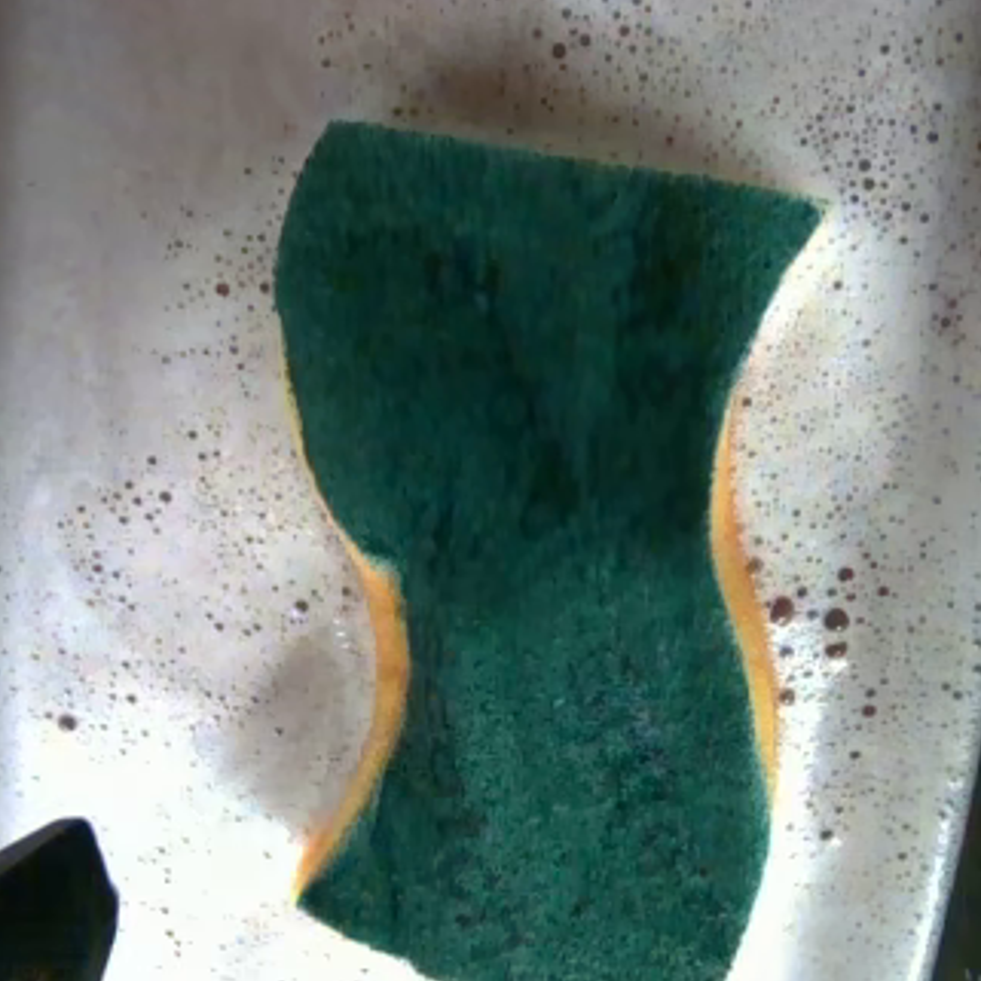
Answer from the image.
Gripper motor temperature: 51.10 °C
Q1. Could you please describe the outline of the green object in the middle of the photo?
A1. It is roughly rectangular, with wavy sides that curve inward to form a waist.

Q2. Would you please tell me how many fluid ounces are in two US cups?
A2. There are 16 US fluid ounces in two US cups.

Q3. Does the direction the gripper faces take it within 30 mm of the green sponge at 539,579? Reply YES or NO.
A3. YES

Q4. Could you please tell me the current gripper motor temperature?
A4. The gripper motor temperature is 51.10 °C.

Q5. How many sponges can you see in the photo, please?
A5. There is one sponge in the photo.

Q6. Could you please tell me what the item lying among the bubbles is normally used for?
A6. It is normally used for scrubbing and washing dishes or other surfaces.

